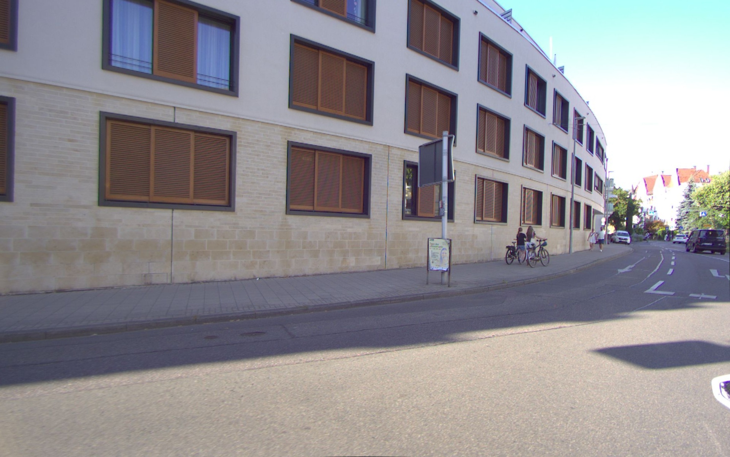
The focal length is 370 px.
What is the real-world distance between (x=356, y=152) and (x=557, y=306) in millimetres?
7793

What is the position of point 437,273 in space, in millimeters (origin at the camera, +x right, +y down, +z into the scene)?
(2159, 1241, 11521)

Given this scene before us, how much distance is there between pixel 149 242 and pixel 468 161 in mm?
12447

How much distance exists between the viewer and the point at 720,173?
5953 cm

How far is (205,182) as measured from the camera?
1003 centimetres

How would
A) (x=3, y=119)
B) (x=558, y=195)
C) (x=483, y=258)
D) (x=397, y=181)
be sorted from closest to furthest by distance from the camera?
(x=3, y=119)
(x=397, y=181)
(x=483, y=258)
(x=558, y=195)

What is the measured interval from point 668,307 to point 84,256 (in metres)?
12.5

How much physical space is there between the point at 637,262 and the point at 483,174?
8.79 meters

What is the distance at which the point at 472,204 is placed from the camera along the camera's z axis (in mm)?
16497

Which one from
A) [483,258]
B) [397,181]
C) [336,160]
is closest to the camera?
[336,160]

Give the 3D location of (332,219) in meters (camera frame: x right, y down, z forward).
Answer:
(-1.13, -0.38, 11.94)

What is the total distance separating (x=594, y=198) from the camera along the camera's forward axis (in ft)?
116

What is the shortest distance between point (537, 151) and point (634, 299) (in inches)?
588

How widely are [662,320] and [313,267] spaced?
8494 mm

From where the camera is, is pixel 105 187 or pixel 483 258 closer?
pixel 105 187

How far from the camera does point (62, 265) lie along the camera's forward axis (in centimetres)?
825

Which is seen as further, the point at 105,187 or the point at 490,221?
the point at 490,221

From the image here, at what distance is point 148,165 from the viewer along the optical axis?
9.21m

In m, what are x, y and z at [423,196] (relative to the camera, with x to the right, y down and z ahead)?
(2.21, -1.32, 14.75)

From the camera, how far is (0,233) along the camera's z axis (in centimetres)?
772

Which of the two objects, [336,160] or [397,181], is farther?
[397,181]

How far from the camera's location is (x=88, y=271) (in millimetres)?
8453

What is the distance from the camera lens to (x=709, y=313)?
6.89m
